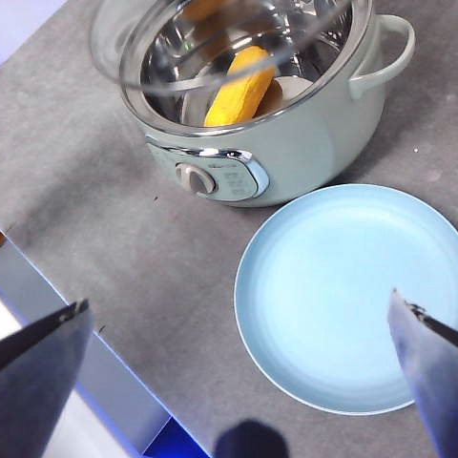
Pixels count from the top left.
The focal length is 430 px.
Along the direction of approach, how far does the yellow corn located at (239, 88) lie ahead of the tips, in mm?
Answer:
about 329 mm
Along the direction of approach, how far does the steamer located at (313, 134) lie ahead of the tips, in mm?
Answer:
about 243 mm
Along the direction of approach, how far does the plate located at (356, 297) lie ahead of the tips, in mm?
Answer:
about 211 mm
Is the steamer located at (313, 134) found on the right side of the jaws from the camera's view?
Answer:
yes
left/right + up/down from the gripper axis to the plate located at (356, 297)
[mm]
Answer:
98 mm right, 119 mm down
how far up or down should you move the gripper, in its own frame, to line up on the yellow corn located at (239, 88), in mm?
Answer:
47 mm up
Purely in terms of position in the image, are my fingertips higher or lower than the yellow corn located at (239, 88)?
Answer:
lower
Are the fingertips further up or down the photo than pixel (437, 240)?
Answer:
down
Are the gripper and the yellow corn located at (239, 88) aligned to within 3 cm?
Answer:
no
